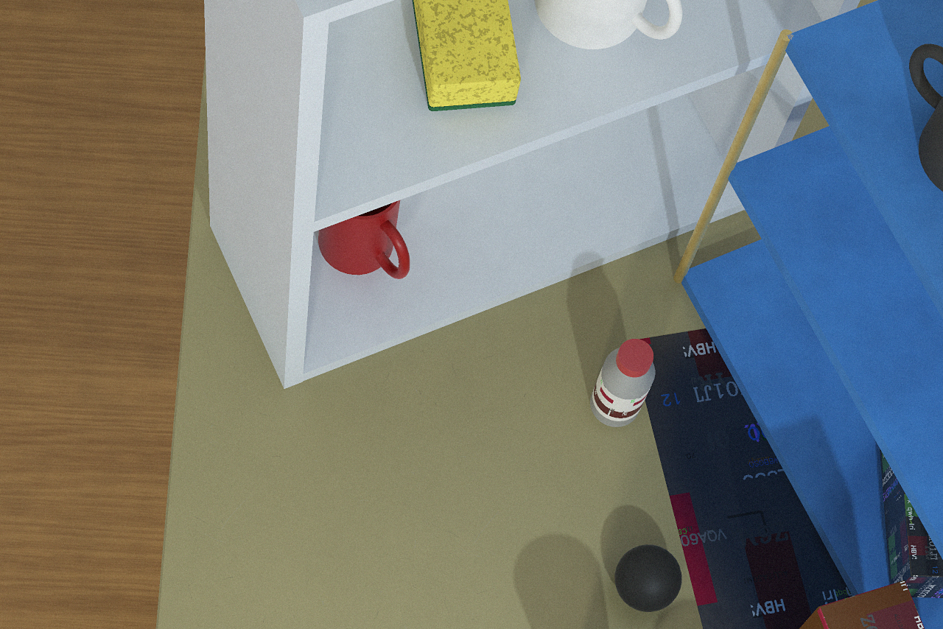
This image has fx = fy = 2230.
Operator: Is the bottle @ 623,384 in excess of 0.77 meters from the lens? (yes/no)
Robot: Yes
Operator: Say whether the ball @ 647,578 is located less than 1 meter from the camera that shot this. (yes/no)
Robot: No
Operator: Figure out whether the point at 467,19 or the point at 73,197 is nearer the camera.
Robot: The point at 467,19
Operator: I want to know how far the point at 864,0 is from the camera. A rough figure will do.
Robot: Approximately 2.2 meters
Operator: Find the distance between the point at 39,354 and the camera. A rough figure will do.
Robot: Approximately 2.9 meters
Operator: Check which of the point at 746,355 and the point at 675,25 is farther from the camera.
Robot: The point at 746,355
